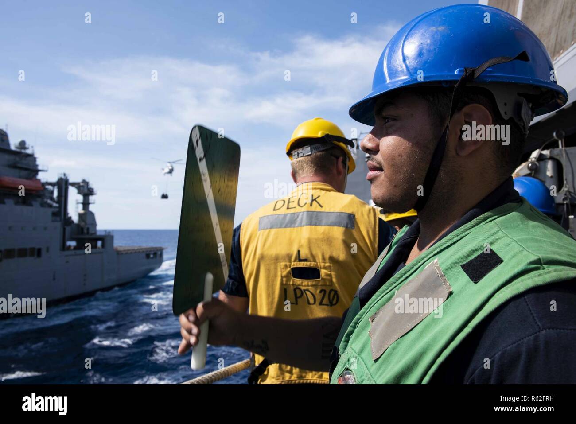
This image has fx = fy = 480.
pixel (436, 118)-to-yellow hard hat near (323, 134) depth gap (centimeters):
84
lens-to-pixel (305, 331) distance (centimeters):
104
estimated depth of pixel (216, 328) (centimeters):
89
depth at pixel (315, 308) (centimeters):
133
d(the yellow hard hat near (323, 134), pixel (436, 118)) (centimeters):
86
spatial distance pixel (216, 328) to pixel (305, 331) (centimeters):
23
